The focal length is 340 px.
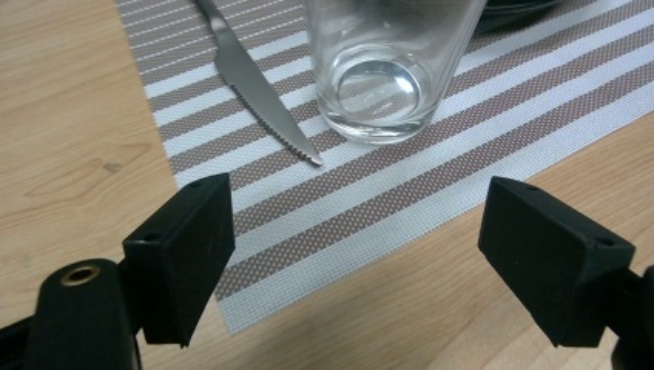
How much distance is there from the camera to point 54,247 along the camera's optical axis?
0.494ft

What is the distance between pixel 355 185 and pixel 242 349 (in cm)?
8.4

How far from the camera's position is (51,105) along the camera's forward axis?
0.629ft

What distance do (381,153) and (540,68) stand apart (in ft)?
0.365

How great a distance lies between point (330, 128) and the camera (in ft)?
0.582

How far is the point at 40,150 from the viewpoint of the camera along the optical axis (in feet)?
0.581

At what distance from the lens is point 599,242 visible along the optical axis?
0.217ft

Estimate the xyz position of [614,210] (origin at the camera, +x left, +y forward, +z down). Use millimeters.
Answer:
(-130, 150, 11)

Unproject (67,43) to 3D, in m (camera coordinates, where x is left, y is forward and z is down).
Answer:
(0.170, 0.217, -0.093)

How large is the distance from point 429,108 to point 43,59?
0.785 feet

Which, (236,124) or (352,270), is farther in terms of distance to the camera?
(236,124)

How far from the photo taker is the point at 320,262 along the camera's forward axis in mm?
143

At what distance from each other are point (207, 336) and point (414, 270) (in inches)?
3.44

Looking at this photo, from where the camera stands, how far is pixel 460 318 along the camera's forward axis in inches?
5.16

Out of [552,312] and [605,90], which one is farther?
[605,90]

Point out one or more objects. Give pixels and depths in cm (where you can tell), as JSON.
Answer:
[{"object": "glass", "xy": [386, 70]}, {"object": "knife", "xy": [255, 85], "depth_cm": 18.9}, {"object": "mat", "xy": [370, 193], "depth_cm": 15.8}]

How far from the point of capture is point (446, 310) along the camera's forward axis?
0.133 m

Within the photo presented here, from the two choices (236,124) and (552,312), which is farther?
(236,124)
